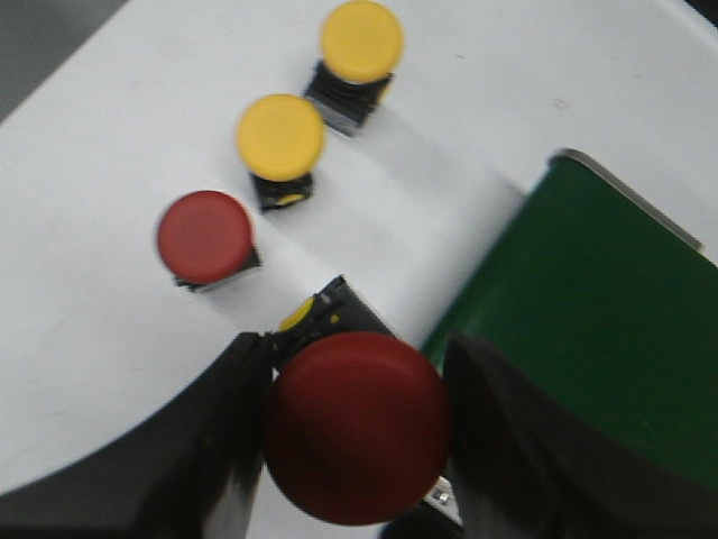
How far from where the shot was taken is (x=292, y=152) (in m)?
0.235

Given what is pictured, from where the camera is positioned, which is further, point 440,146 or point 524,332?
point 440,146

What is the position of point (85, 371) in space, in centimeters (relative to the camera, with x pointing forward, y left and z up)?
(27.9, 13.8, -6.3)

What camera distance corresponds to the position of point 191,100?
0.308 m

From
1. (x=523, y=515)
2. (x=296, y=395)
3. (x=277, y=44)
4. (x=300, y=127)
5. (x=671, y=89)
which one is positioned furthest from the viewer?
(x=671, y=89)

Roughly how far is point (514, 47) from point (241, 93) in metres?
0.170

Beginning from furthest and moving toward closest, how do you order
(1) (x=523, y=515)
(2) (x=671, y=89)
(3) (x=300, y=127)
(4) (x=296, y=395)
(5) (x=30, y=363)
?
1. (2) (x=671, y=89)
2. (5) (x=30, y=363)
3. (3) (x=300, y=127)
4. (4) (x=296, y=395)
5. (1) (x=523, y=515)

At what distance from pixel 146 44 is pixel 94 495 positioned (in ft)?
0.978

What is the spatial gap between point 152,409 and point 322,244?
0.400ft

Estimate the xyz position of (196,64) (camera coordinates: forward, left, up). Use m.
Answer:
(0.312, 0.092, 0.102)

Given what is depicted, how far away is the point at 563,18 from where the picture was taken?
0.353 metres

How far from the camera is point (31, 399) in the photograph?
0.273 m

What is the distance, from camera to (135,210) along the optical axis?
29.5 centimetres

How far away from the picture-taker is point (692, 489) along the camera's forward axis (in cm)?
6.7

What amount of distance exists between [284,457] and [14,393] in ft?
0.753

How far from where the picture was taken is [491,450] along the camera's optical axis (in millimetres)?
92

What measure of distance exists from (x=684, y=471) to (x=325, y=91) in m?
0.243

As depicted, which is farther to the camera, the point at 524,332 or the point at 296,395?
the point at 524,332

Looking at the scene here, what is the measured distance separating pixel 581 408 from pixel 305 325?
143 mm

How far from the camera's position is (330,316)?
16.8 centimetres

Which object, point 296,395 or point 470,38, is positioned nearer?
point 296,395

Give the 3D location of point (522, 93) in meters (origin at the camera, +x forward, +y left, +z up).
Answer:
(0.341, -0.100, 0.093)

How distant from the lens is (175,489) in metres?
0.065
